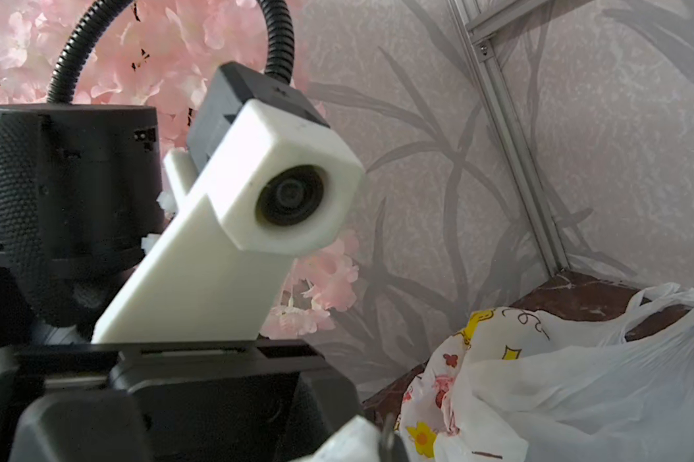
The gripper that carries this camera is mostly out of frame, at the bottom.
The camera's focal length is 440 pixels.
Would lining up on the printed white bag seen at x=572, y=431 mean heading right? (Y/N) Y
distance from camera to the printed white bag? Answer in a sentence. The printed white bag sits about 390 millimeters away.
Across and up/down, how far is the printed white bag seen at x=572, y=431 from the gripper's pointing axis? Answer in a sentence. It's 175 millimeters right and 258 millimeters down.
